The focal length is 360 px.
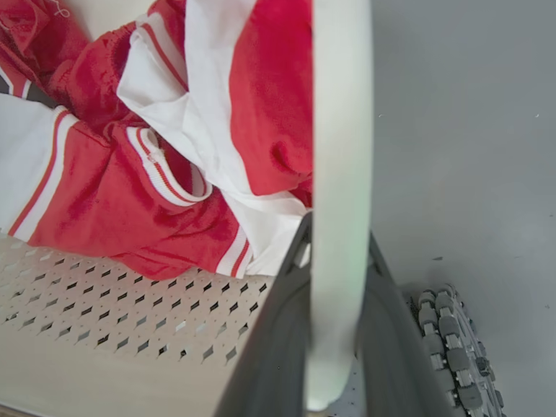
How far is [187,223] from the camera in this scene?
0.714ft

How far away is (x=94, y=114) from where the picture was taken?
0.23 metres

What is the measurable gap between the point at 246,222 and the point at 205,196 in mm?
29

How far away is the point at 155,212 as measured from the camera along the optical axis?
21.1 cm

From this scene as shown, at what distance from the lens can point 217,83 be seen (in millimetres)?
165

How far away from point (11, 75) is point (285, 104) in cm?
18.6

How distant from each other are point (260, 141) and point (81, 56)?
5.48 inches

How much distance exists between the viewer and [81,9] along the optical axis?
0.25m

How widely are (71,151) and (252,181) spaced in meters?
0.12

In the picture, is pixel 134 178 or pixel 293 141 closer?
pixel 293 141

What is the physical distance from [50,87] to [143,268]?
0.420 feet

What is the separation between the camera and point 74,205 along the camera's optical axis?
0.22 meters

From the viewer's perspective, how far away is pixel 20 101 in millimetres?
231

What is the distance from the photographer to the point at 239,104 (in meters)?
0.16

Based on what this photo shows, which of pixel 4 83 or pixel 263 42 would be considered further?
pixel 4 83

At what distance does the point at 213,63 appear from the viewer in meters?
0.16

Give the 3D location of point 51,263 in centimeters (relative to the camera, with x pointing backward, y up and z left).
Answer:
(-24.7, -3.5, 14.4)

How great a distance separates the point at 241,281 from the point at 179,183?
0.07 metres

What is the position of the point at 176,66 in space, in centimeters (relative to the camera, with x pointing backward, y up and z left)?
(-18.8, 7.3, 5.2)

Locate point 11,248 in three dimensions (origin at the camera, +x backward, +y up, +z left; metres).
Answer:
(-0.245, -0.025, 0.168)

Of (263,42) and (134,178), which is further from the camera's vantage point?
(134,178)
